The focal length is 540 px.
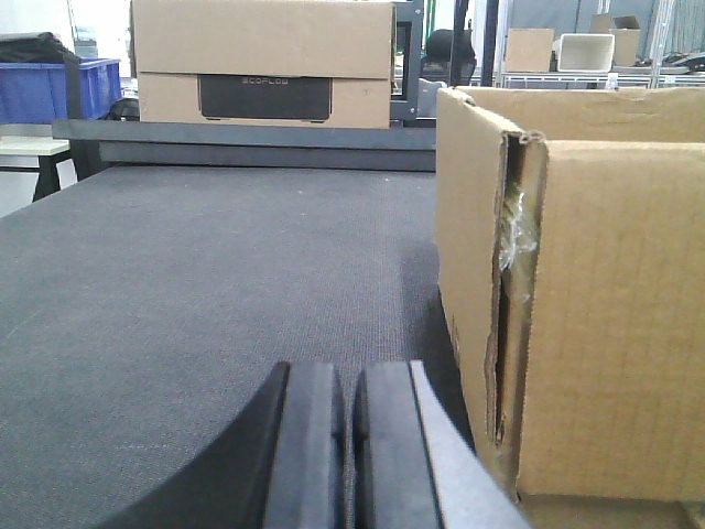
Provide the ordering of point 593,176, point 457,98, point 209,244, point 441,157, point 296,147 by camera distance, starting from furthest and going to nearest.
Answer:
1. point 296,147
2. point 209,244
3. point 441,157
4. point 457,98
5. point 593,176

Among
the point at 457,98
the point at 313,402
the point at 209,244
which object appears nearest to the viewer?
the point at 313,402

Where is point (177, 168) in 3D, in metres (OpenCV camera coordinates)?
(-0.314, -0.142, 1.064)

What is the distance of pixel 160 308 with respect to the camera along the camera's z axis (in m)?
0.49

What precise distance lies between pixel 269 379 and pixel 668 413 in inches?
8.05

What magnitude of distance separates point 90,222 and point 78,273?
0.621ft

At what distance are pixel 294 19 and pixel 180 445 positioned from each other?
86.6cm

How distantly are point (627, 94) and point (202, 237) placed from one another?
1.580 feet

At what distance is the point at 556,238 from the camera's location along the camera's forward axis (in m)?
0.21

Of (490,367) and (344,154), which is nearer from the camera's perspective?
(490,367)

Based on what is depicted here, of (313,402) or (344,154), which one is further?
(344,154)

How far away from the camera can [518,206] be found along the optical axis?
213 millimetres

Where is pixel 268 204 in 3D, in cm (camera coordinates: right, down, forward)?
(-10.7, -5.5, 82.2)

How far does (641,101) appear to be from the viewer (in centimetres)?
48.8

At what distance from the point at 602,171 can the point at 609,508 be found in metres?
0.15

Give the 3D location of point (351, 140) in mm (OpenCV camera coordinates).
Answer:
(25, -193, 1049)

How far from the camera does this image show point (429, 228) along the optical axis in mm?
710

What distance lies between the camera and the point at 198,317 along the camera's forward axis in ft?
1.56

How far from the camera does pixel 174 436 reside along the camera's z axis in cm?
33.4

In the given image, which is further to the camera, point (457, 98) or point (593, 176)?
point (457, 98)

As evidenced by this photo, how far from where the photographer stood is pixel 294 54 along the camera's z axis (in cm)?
102.8

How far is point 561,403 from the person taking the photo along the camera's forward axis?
231mm

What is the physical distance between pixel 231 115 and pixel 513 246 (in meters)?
0.92
